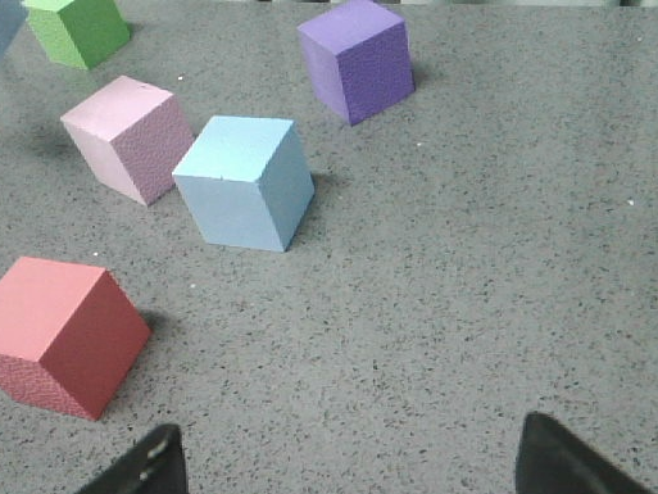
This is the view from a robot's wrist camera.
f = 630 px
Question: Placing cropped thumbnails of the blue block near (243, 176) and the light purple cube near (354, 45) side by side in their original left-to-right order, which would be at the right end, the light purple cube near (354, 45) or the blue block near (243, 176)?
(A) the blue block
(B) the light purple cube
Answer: (B)

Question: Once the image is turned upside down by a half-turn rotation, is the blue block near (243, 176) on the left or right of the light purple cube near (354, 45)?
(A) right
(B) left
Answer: (A)

